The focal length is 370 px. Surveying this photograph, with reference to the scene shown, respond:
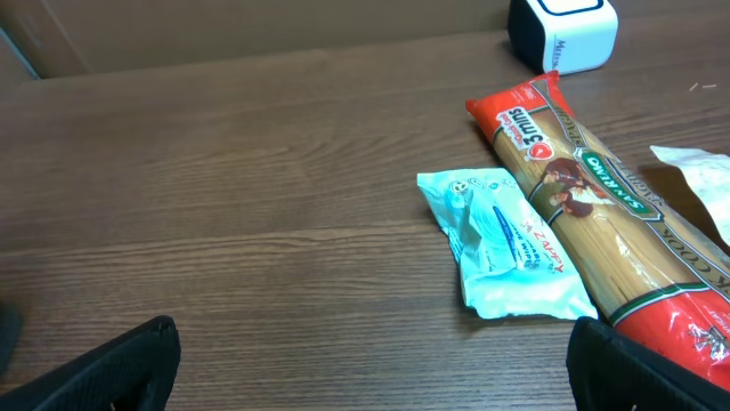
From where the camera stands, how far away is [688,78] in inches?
16.44

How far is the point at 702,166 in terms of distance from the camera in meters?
0.276

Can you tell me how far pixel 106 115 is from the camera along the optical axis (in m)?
0.494

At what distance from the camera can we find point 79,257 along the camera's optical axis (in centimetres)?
31.5

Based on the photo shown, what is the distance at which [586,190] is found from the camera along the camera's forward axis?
0.859 ft

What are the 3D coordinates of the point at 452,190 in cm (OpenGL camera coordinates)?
(6.5, 1.3, -28.3)

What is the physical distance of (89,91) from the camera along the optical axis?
1.817 feet

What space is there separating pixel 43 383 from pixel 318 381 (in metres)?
0.181

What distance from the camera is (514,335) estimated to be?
232mm

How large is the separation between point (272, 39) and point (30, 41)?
0.417m

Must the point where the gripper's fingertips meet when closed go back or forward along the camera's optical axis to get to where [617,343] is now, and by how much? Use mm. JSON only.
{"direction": "back", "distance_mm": 21}

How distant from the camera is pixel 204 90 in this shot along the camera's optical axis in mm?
518

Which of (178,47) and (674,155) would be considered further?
(178,47)

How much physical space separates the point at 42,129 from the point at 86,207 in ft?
0.729

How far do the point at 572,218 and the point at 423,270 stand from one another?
0.356ft

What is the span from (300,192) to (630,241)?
25.7cm

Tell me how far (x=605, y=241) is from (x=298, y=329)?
0.209 metres

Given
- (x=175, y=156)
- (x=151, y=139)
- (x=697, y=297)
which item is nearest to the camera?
(x=697, y=297)

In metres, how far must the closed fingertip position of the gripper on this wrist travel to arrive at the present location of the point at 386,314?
0.161

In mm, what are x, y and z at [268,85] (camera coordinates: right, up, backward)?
(-135, 168, -510)

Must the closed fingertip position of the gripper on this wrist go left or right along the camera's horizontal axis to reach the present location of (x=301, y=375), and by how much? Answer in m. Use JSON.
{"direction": "left", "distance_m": 0.039}

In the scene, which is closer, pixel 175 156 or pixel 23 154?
pixel 175 156

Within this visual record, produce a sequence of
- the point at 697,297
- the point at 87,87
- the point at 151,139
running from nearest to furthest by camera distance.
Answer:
the point at 697,297, the point at 151,139, the point at 87,87

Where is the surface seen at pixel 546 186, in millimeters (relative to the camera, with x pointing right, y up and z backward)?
(135, 15, -277)

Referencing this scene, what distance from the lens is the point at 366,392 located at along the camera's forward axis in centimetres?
21.7

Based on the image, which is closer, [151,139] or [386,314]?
[386,314]

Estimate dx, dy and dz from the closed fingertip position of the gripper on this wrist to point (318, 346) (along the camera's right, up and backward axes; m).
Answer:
(-0.030, -0.057, -0.144)
